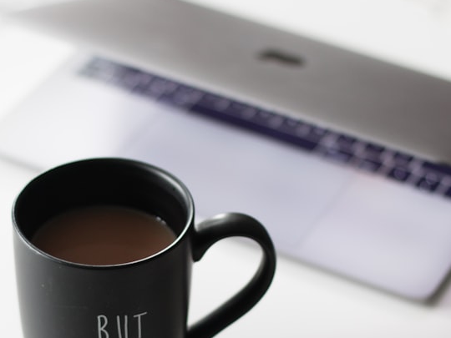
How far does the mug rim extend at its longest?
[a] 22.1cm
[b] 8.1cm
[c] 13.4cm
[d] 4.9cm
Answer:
b
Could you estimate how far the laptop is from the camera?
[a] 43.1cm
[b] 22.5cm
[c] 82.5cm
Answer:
c
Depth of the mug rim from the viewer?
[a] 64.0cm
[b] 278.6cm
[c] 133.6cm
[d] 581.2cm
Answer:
a
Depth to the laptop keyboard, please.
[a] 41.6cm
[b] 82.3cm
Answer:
b
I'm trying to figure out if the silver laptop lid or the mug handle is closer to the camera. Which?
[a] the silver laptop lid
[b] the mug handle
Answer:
b
